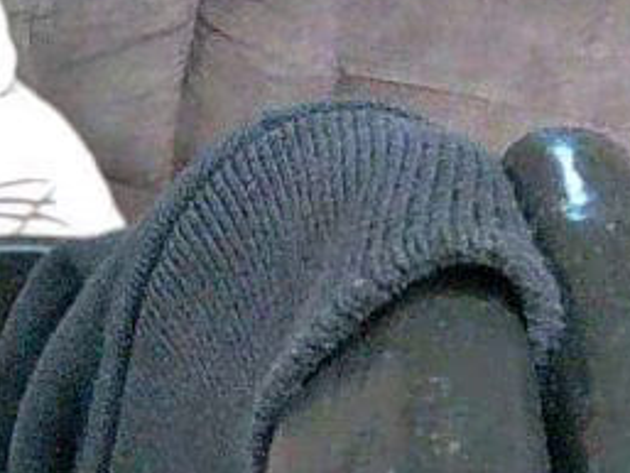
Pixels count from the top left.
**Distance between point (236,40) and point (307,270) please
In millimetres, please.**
914

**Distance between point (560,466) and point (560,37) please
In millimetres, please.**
926

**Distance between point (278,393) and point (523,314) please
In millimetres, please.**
17

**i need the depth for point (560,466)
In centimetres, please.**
6.0

